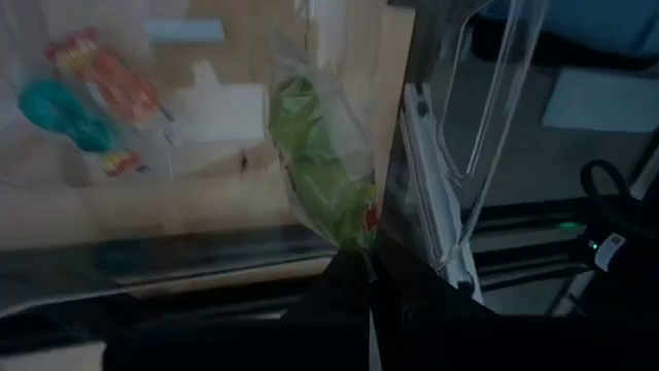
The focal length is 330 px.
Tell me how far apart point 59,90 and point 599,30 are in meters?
0.685

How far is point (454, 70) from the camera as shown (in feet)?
0.737

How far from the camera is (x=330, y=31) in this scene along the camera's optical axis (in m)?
0.194

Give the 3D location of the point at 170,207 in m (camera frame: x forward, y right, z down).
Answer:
(0.221, -0.107, 0.013)

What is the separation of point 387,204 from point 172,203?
0.154 m

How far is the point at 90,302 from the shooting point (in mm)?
182

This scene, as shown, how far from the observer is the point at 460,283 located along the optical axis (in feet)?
0.625

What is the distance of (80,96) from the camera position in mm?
171

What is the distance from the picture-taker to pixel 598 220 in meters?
0.324

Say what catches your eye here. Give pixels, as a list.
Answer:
- green-wrapped candy (321, 164)

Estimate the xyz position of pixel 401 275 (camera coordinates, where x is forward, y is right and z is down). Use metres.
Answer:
(0.073, 0.015, 0.019)

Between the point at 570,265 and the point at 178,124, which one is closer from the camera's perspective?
the point at 178,124

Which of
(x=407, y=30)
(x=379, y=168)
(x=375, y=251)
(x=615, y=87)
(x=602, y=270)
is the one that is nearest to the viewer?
(x=375, y=251)

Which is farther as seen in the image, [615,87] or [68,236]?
[615,87]

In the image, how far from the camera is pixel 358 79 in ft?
0.698

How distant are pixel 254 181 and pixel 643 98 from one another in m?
0.685

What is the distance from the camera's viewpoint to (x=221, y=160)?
21.5 centimetres

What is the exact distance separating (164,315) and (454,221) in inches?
8.17
